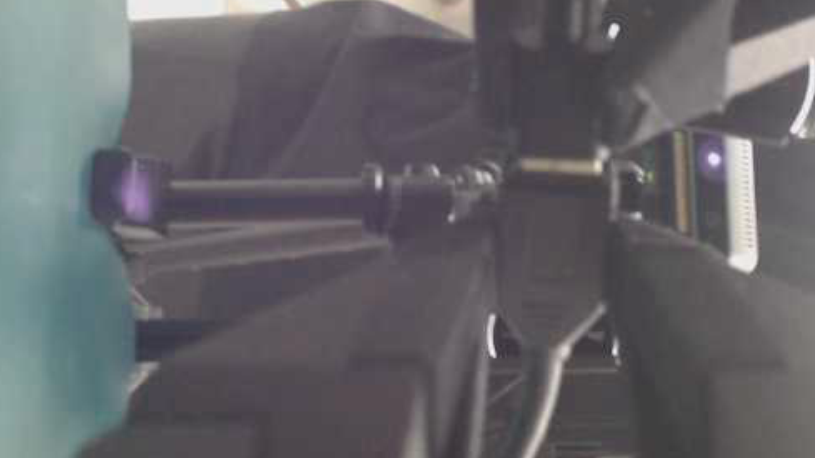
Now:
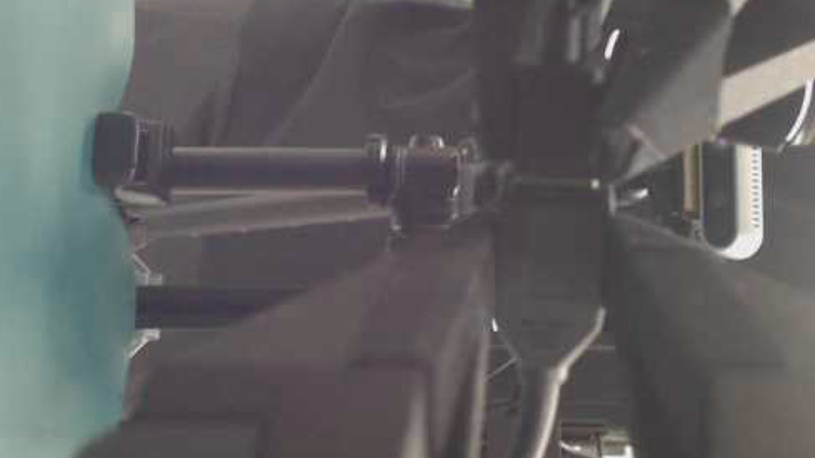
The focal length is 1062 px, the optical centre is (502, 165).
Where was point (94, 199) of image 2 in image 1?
[92, 235]
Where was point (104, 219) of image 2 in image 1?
[102, 254]
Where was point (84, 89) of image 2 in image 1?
[80, 126]
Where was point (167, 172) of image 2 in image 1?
[165, 206]
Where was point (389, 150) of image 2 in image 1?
[385, 179]
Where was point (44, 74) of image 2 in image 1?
[39, 111]
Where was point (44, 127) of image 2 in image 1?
[40, 164]
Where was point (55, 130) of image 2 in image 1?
[52, 167]
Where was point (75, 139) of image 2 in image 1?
[72, 175]
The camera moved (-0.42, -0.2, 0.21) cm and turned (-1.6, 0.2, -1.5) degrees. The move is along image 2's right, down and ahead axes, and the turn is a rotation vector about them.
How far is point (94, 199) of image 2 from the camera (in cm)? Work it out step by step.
Same point in image 1: (92, 235)
Lens distortion: small
Without the rotation = (92, 235) rotated by (1.6, -0.2, 1.5) degrees = (87, 195)
Disparity in x = 87 − 94 = -7 px, too small to triangulate
Estimated depth ≈ 51.3 cm
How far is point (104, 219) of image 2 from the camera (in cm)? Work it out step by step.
Same point in image 1: (102, 254)
Lens distortion: small
Without the rotation = (102, 254) rotated by (1.6, -0.2, 1.5) degrees = (97, 214)
Disparity in x = 97 − 104 = -7 px, too small to triangulate
Estimated depth ≈ 52.4 cm
